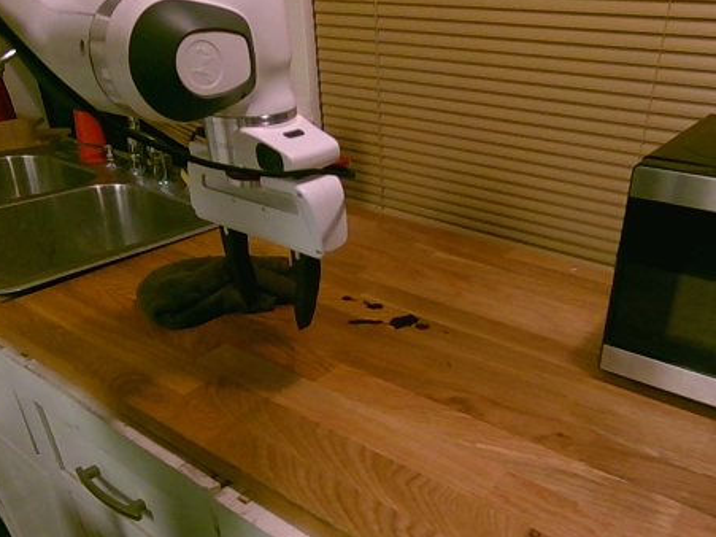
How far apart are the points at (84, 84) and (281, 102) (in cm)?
15.8
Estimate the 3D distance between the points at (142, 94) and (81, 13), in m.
0.080
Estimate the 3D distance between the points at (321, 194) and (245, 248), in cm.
16.0
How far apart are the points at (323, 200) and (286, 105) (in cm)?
9.3
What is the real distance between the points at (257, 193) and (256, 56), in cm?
12.9
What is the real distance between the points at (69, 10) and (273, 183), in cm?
19.7
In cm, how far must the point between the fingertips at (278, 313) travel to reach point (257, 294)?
4.2
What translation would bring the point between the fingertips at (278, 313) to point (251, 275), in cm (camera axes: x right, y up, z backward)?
-3.1, 4.3, -0.5
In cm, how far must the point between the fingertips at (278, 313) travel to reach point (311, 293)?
6.6
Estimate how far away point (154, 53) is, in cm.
44.9
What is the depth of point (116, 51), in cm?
45.4
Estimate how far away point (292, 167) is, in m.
0.543
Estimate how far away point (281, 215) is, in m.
0.596
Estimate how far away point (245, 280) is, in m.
0.700
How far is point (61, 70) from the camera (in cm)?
49.8
